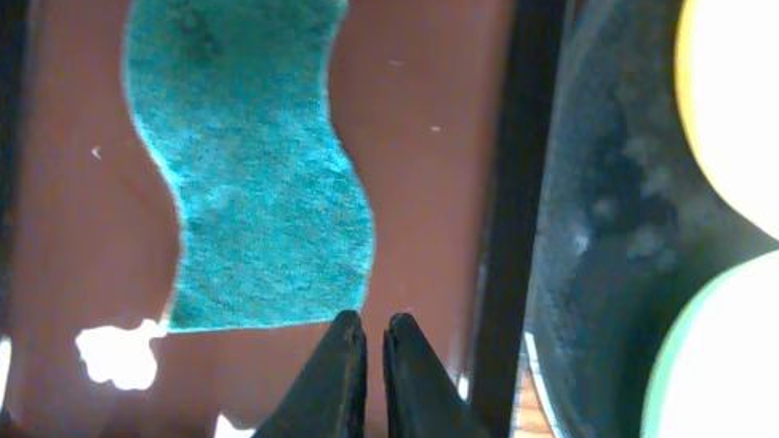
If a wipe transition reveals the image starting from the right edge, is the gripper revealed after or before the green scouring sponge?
before

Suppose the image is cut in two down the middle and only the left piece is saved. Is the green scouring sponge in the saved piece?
yes

